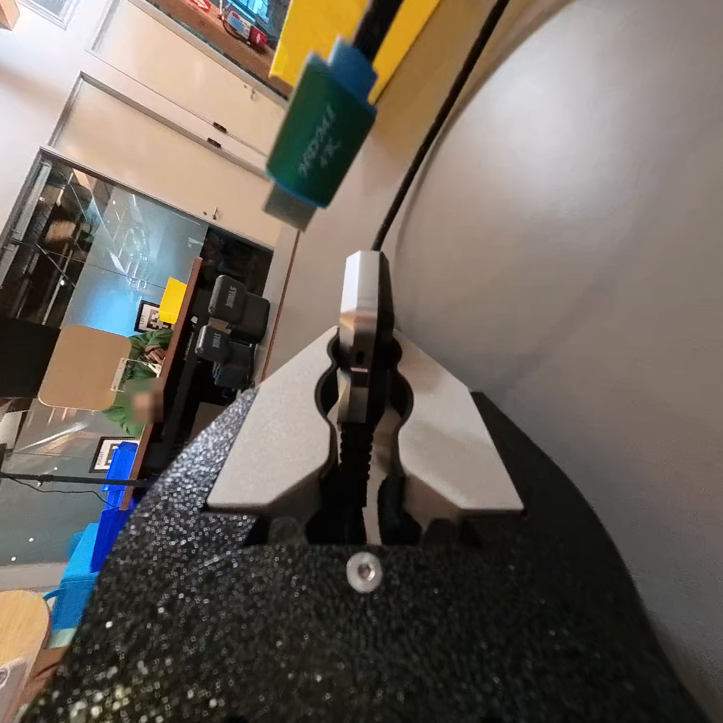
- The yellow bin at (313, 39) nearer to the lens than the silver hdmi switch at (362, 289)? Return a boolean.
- false
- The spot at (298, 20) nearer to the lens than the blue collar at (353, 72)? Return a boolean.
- false
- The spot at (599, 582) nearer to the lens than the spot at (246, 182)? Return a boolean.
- true
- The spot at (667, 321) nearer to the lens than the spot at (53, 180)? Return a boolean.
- true
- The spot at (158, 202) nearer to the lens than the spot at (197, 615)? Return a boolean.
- false
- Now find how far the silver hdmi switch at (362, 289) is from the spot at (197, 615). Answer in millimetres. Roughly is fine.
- 91 mm
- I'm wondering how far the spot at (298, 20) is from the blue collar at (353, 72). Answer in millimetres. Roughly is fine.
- 276 mm
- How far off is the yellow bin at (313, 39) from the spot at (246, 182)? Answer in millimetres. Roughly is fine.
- 4478 mm
